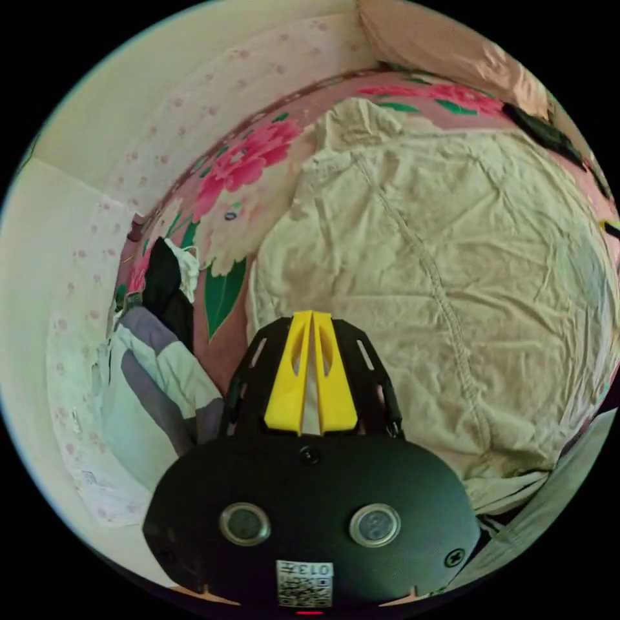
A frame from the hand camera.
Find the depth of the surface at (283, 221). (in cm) 27.4 cm.
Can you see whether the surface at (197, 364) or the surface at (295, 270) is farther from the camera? The surface at (197, 364).
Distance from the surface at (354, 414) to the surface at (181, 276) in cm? 51.7 cm.
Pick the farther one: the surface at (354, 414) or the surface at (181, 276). The surface at (181, 276).
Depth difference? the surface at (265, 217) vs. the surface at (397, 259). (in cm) 14.7 cm.
